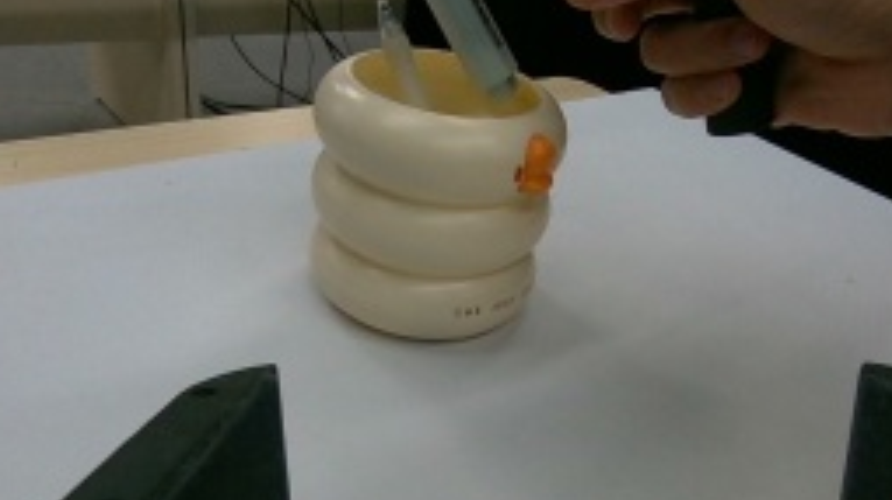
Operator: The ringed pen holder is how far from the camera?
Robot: approx. 27.4 cm
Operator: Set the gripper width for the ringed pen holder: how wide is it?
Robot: approx. 9.4 cm
